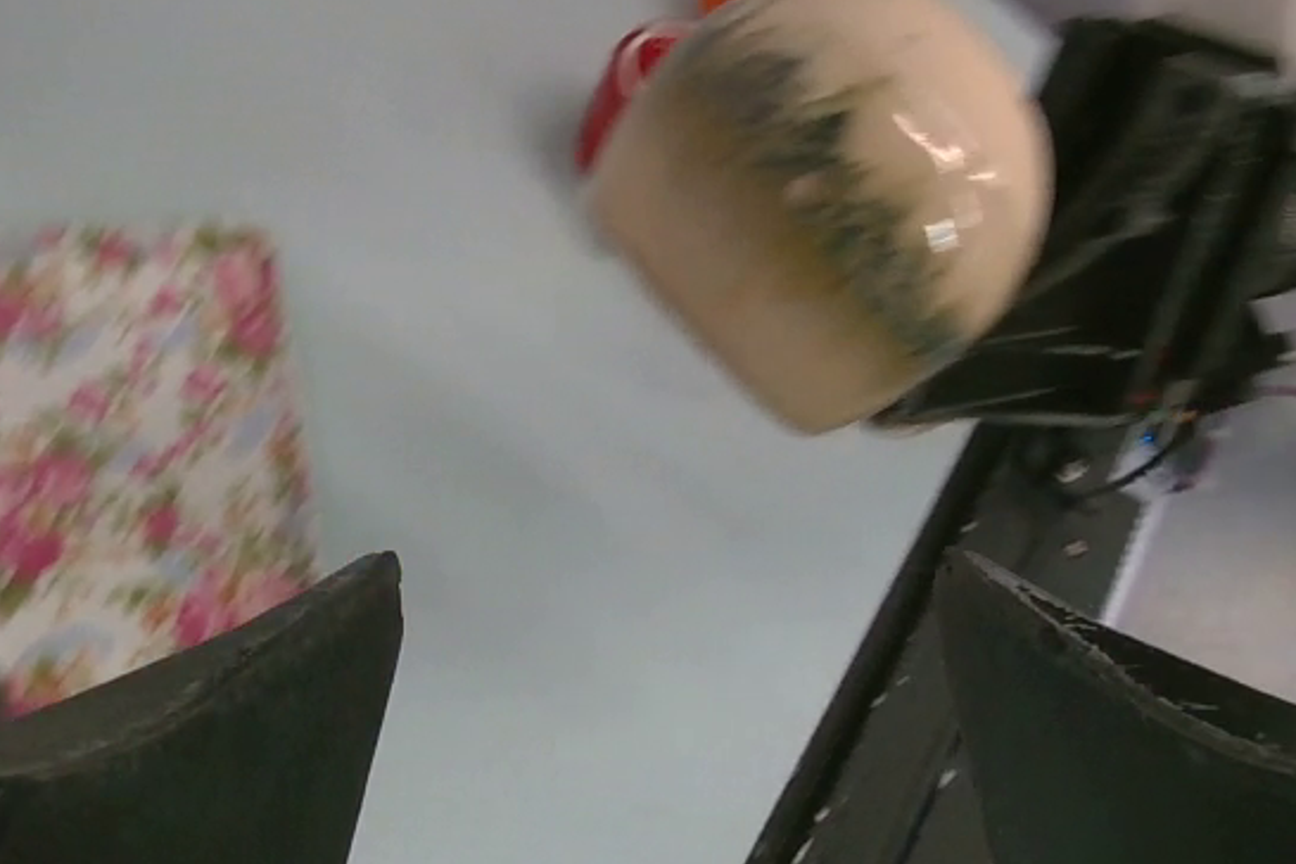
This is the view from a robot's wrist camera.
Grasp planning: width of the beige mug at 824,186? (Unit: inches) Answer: 3.5 in
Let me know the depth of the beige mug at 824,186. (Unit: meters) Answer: 0.187 m
